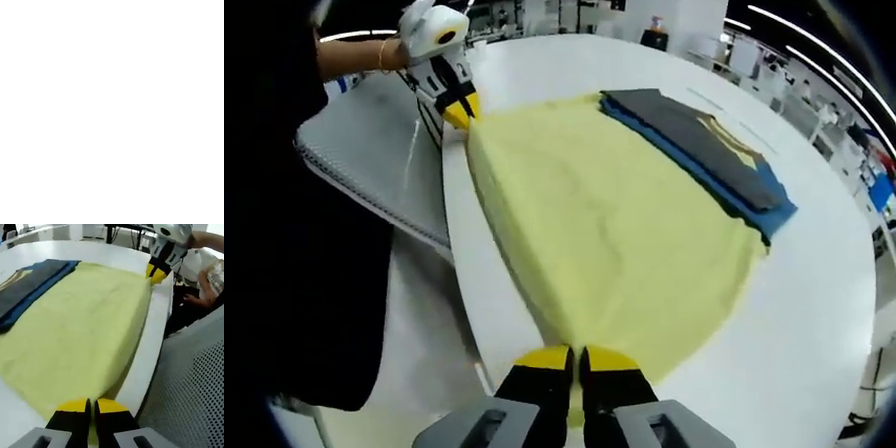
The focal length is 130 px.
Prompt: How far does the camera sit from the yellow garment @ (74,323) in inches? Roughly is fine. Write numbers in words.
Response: Eight inches.

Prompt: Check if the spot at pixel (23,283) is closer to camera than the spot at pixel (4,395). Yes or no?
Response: No.

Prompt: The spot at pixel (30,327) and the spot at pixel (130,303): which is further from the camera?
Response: The spot at pixel (130,303).

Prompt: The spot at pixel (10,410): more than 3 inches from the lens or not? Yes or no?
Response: Yes.

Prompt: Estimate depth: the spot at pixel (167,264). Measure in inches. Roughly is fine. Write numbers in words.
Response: Nine inches.

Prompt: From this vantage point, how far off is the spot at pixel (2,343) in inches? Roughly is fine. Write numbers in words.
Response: Six inches.

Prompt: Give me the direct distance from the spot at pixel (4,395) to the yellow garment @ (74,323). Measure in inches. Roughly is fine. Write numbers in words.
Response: Six inches.

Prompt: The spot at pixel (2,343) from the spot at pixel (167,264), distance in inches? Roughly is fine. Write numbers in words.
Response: Fourteen inches.

